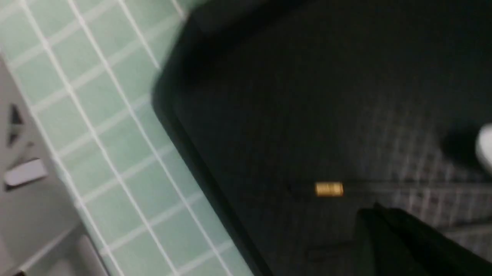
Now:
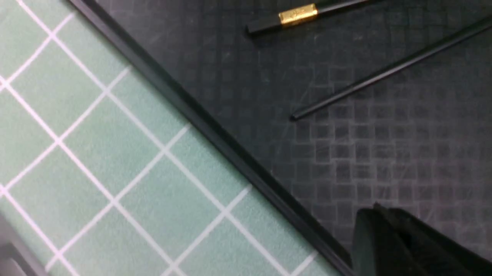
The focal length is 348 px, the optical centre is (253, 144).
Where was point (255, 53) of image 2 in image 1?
[293, 202]
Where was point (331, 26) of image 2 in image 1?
[352, 196]
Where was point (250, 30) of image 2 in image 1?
[291, 189]
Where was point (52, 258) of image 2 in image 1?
out of view
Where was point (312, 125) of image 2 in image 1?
[321, 265]
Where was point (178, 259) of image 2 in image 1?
out of view
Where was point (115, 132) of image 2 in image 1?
[185, 232]
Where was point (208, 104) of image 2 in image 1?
[252, 231]
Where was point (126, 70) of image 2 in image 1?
[200, 191]
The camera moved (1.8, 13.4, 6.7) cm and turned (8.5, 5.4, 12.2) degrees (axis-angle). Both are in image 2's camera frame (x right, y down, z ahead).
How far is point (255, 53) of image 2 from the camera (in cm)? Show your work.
Match in image 1: (293, 202)
Lens distortion: small
Without the rotation = (293, 202) rotated by (-8.5, -5.4, -12.2) degrees = (278, 249)
Disparity in y = 249 − 53 = 196 px
Pixels from centre = 249 − 144 = 105 px
Depth = (focal length × move down − pixels from centre × move ahead) / disparity = (348 × 13.4 − 105 × 6.7) / 196 = (4663.2 − 703.5) / 196 = 3959.7 / 196 = 20.2 cm
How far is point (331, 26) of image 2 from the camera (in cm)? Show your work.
Match in image 1: (352, 196)
Lens distortion: small
Without the rotation = (352, 196) rotated by (-8.5, -5.4, -12.2) degrees = (334, 229)
Disparity in y = 229 − 26 = 203 px
Pixels from centre = 229 − 144 = 85 px
Depth = (focal length × move down − pixels from centre × move ahead) / disparity = (348 × 13.4 − 85 × 6.7) / 203 = (4663.2 − 569.5) / 203 = 4093.7 / 203 = 20.2 cm
